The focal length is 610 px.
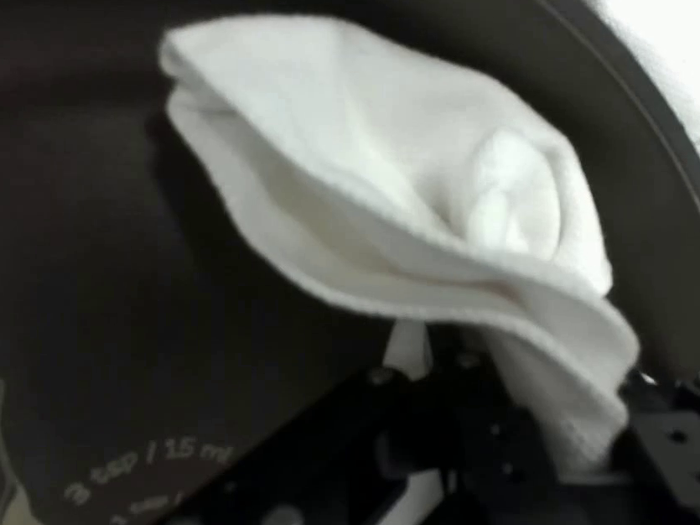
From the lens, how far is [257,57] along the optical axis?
12.1 cm

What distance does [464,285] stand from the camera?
117mm

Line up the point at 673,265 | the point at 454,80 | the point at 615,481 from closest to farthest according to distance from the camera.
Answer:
the point at 615,481 → the point at 454,80 → the point at 673,265

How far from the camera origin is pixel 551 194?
0.13 m

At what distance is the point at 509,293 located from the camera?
4.55 inches

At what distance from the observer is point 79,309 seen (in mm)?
160

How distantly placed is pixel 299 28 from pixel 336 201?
0.04 m

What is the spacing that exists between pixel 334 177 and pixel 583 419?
2.47 inches

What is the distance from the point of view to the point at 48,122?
5.85 inches

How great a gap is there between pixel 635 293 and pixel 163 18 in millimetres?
137

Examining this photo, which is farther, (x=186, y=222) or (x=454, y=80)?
(x=186, y=222)

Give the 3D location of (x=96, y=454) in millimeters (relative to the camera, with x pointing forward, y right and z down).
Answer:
(168, -67, 51)

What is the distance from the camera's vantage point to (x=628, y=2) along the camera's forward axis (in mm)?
174

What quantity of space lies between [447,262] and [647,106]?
0.204ft

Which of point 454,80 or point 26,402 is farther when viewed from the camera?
point 26,402

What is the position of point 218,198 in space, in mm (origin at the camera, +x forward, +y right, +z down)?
(165, -34, -17)

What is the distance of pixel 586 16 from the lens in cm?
12.4

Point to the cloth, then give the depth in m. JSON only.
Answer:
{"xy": [394, 157], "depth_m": 0.125}
